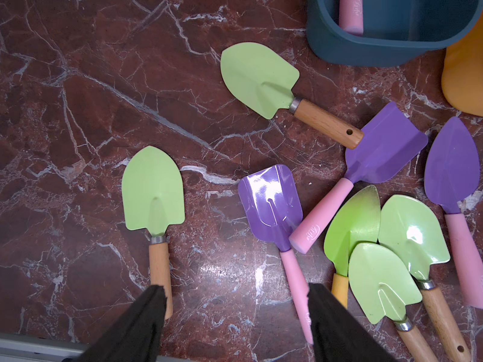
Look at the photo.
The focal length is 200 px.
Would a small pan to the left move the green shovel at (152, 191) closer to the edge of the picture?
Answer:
No
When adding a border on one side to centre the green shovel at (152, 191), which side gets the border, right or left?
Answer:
Left
